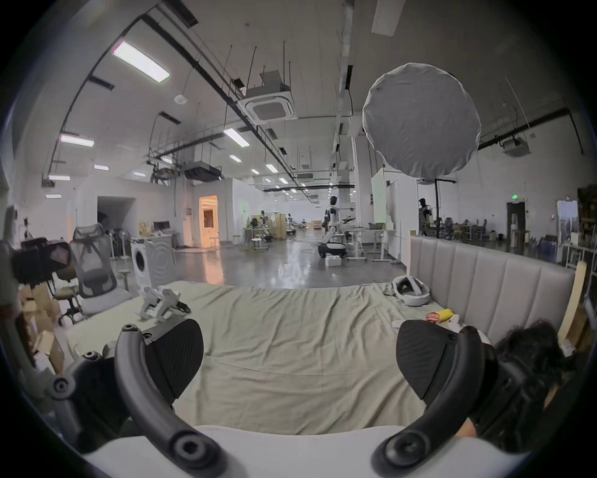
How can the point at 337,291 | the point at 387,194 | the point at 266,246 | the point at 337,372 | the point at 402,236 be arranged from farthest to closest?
the point at 266,246
the point at 387,194
the point at 402,236
the point at 337,291
the point at 337,372

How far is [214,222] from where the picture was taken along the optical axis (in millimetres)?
7406

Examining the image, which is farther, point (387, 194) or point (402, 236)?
point (387, 194)

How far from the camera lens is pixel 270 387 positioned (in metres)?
0.394

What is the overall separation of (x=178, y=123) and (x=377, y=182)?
734.4cm

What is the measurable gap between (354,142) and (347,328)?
21.785 ft

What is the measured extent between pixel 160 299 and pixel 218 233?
7016mm

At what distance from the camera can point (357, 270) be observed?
10.774ft

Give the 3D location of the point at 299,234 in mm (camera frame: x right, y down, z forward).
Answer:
(45, -232, 7436)

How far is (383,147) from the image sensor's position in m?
1.065

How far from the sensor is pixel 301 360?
0.518 metres

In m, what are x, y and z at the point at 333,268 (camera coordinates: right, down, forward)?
(0.729, 0.593, 3.580)

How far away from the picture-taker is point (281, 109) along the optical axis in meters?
2.961

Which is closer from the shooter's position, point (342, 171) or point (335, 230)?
point (335, 230)

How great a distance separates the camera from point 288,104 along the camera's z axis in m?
2.796

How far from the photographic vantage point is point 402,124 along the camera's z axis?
859 millimetres

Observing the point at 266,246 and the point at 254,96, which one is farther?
the point at 266,246

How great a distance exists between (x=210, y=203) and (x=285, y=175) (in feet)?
12.181

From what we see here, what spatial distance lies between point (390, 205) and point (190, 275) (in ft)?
15.822

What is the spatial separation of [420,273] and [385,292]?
10.32 inches

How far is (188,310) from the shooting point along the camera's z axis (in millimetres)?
824

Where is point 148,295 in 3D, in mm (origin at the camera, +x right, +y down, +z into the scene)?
(-841, 311, 726)

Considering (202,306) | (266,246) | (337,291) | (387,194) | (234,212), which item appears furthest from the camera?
(234,212)
